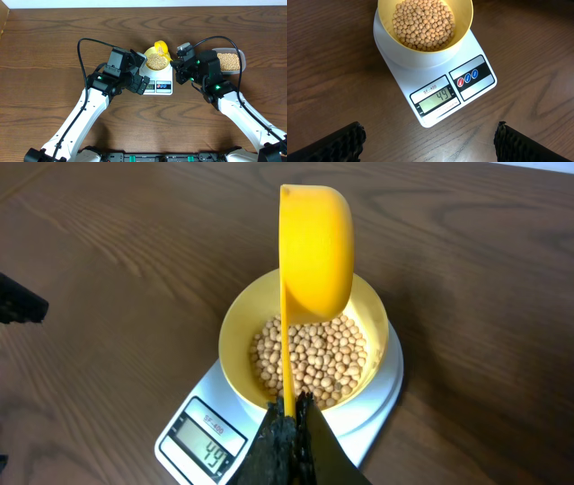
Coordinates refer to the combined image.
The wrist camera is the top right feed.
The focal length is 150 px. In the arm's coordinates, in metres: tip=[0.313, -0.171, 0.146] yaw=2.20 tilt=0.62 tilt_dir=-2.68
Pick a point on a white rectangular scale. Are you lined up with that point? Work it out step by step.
White rectangular scale: pixel (410, 79)
Spot straight below the gripper: (420, 116)
Gap right in the image ≈ -0.017 m
Gap up in the image ≈ 0.056 m
Image right, in the arm's axes = (cos(yaw), sin(yaw)) = (cos(2.20), sin(2.20)) = (-0.589, 0.808)
Image up, in the arm's axes = (-sin(yaw), cos(yaw)) = (-0.808, -0.589)
Move = gap right × image right + gap up × image up = -0.017 × (-0.589, 0.808) + 0.056 × (-0.808, -0.589) = (-0.035, -0.047) m
Goal = tip + move = (0.313, -0.171) + (-0.035, -0.047) = (0.278, -0.218) m
Length of the move = √((-0.035)² + (-0.047)²) = 0.059 m
Lined up (within 0.02 m)? 0.059 ≥ 0.02, so no
